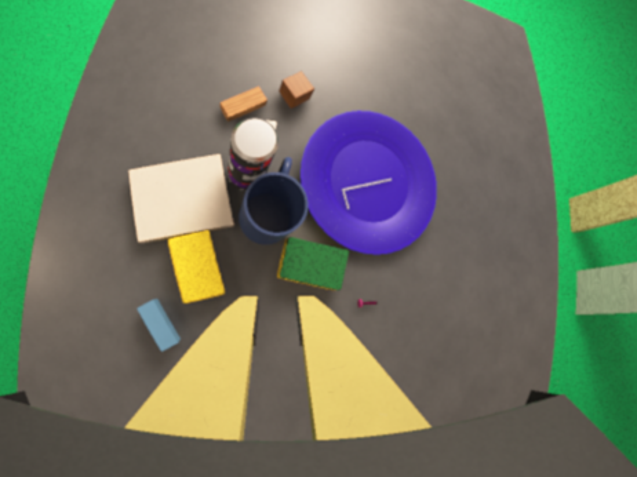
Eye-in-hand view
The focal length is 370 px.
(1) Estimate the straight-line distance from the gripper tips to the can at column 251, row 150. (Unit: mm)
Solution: Approximately 278 millimeters.
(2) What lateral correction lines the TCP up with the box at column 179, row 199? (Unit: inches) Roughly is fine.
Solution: Something like 5 inches to the left.
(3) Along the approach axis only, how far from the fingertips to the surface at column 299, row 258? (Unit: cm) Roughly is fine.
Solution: 34 centimeters or so.
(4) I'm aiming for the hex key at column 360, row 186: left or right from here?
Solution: Right for the hex key at column 360, row 186.
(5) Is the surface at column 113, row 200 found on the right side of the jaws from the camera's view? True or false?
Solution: false
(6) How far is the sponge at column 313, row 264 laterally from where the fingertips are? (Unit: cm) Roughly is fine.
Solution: Just about 5 centimeters to the right.
